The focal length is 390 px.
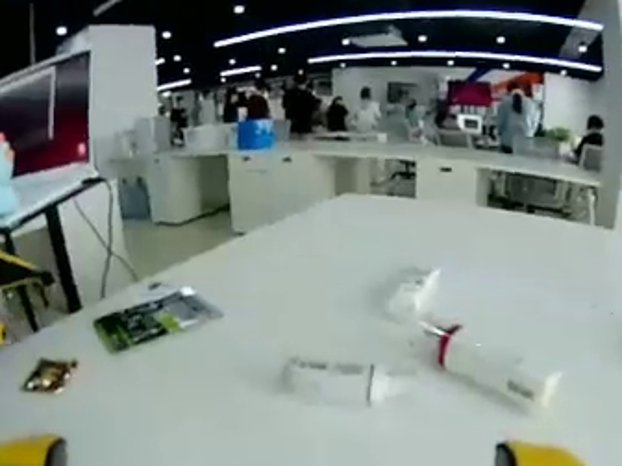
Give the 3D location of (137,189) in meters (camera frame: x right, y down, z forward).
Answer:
(-1.944, -0.530, 4.085)

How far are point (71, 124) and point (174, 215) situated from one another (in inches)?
132.26

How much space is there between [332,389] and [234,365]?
0.380ft

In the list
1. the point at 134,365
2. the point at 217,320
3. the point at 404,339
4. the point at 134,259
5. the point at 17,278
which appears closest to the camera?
the point at 17,278

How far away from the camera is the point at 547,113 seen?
15.223 ft

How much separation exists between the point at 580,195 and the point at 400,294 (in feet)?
7.788

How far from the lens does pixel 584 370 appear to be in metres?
0.331

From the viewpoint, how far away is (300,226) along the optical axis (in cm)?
88.2

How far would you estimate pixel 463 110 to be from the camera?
469.7 centimetres

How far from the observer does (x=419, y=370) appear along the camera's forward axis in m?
0.363

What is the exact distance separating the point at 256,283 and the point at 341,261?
6.35 inches

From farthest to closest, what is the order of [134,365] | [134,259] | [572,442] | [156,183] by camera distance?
1. [156,183]
2. [134,259]
3. [134,365]
4. [572,442]

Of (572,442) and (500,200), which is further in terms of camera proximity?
(500,200)

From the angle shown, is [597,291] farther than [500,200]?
No

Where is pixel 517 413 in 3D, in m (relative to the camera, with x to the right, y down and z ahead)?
(0.192, 0.156, 0.288)

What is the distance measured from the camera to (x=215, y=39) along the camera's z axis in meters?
5.421

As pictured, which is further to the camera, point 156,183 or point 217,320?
point 156,183

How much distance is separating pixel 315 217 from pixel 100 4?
452.3 centimetres

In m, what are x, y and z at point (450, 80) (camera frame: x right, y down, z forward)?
(1.916, -2.097, 4.765)

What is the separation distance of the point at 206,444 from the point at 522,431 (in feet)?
0.886

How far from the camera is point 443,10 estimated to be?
411.4 centimetres

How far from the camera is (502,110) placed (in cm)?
387.0

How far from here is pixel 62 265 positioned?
0.727 meters
